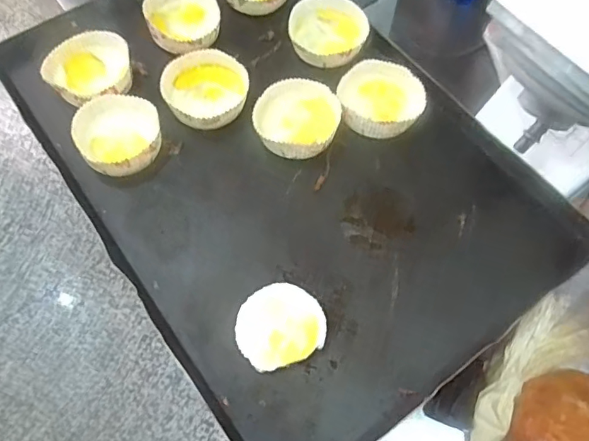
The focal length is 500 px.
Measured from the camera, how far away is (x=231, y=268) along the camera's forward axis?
49.1 centimetres

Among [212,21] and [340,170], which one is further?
[212,21]

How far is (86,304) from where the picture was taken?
60.76 inches

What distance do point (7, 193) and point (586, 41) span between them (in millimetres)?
1839

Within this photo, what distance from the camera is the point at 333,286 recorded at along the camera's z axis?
0.48 metres

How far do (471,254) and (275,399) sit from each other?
9.46 inches

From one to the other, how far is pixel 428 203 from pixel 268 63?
0.26 metres

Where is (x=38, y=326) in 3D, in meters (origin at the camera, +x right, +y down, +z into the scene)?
(-0.789, 0.326, 1.509)

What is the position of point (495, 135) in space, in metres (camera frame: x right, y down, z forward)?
(0.222, -0.093, 0.554)

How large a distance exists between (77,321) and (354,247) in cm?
128.0

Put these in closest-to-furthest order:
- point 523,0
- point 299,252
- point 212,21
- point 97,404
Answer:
1. point 523,0
2. point 299,252
3. point 212,21
4. point 97,404

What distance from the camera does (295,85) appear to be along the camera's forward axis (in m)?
0.56

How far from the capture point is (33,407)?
140.3 centimetres

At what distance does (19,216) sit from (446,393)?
1567mm

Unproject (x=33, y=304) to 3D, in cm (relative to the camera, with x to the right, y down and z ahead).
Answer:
(-81.9, 26.5, 154.0)

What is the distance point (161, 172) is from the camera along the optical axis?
54.1 cm

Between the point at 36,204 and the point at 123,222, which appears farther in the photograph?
the point at 36,204

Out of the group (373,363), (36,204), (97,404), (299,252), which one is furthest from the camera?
(36,204)

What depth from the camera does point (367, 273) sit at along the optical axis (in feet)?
1.62

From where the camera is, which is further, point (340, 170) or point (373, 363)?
point (340, 170)

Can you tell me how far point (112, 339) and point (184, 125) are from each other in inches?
44.78

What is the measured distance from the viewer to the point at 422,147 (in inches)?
21.81

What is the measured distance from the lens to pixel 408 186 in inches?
21.16
